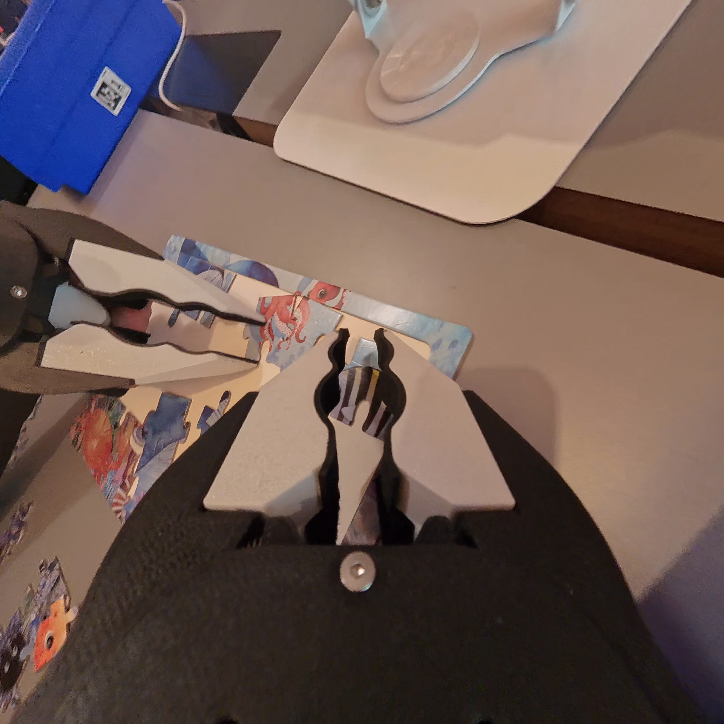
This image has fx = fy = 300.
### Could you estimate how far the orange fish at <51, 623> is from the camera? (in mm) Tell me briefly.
From the viewpoint of this photo, the orange fish at <51, 623> is 232 millimeters away.

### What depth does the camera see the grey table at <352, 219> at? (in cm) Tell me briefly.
The range from the camera to the grey table at <352, 219> is 19.7 centimeters.

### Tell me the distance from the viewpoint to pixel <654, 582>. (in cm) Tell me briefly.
The z-distance from the camera to pixel <654, 582> is 9.8 centimeters.

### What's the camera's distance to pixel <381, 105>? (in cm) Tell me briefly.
Measured from the camera, pixel <381, 105> is 19.8 centimeters away.

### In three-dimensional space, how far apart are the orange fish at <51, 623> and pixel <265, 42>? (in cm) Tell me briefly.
As the crow flies, the orange fish at <51, 623> to pixel <265, 42> is 54.7 centimeters.

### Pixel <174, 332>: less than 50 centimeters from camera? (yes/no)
Yes.

